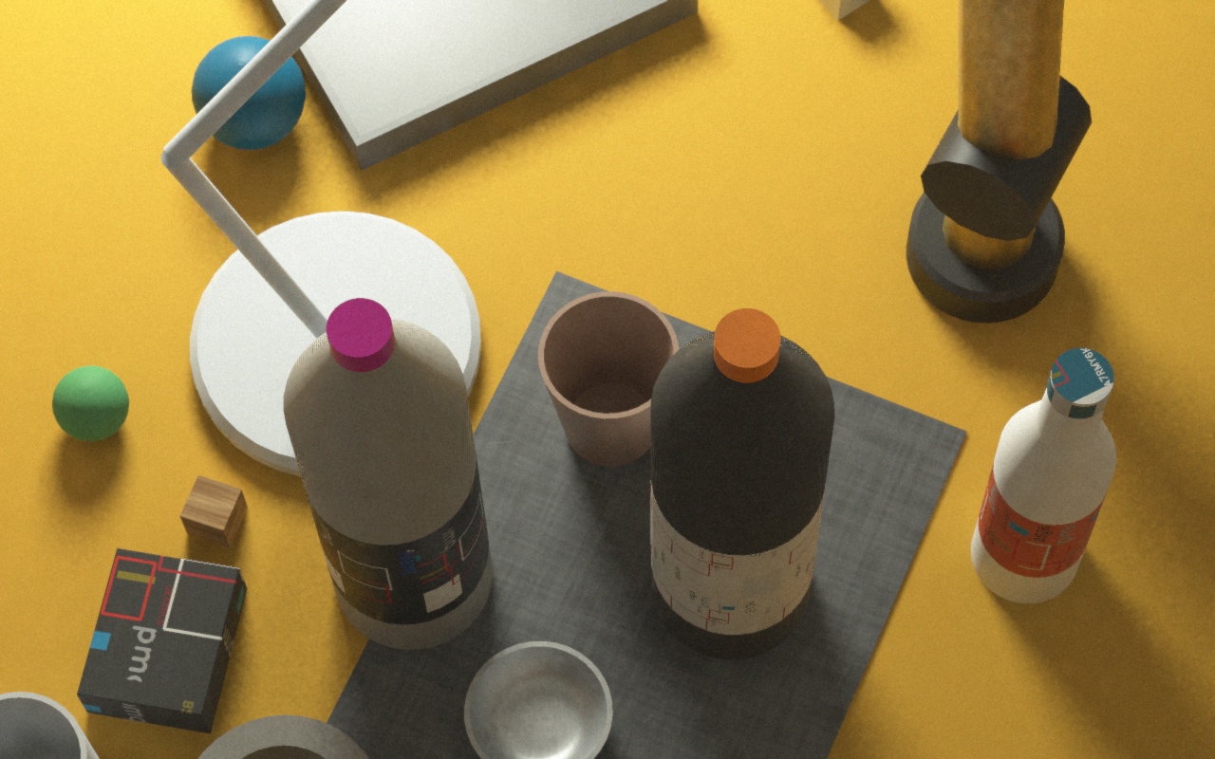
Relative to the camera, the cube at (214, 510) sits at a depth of 1.5 metres.
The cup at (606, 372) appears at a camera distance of 1.6 metres.
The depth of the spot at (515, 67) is 1.7 metres.
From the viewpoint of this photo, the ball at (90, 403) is 1.5 metres away.
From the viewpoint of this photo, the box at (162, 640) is 1.5 metres away.
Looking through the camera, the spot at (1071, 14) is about 1.7 metres away.
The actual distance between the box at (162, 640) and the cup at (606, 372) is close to 0.3 metres.
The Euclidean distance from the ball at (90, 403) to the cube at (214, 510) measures 0.1 metres.
